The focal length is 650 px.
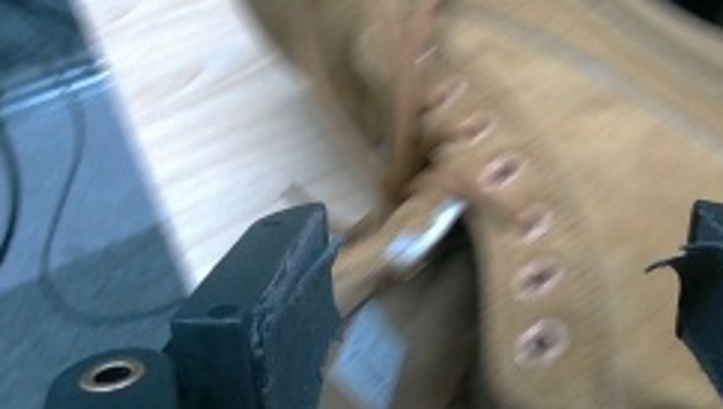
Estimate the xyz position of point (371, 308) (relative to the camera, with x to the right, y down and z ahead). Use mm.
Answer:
(3, 30, 184)

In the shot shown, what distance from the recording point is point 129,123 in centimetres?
32.2

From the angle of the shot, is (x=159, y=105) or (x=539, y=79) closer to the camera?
(x=539, y=79)

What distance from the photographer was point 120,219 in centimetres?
109.0

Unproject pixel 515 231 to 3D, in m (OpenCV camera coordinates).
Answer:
(0.038, 0.007, 0.155)

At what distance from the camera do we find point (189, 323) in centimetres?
7.6

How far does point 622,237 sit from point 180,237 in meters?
0.187

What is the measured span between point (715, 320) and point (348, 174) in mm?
210

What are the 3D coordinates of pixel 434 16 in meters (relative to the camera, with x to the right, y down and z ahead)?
(0.022, -0.054, 0.193)

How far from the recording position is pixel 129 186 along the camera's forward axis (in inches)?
44.36

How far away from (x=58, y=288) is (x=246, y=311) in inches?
41.31

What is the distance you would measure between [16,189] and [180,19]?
3.022 feet

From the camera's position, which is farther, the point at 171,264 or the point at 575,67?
the point at 171,264

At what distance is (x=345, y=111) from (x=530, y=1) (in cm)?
7.2

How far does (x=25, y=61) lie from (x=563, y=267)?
4.667 ft

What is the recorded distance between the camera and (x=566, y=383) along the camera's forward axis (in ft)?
0.456

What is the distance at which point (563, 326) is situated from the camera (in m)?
0.142

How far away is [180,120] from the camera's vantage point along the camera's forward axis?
0.319 meters

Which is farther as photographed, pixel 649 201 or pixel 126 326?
pixel 126 326

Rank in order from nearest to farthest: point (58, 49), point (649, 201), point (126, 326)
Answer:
point (649, 201), point (126, 326), point (58, 49)

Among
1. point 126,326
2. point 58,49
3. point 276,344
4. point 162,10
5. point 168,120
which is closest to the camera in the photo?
point 276,344

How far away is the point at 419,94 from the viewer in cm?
18.5

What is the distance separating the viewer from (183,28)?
360 mm
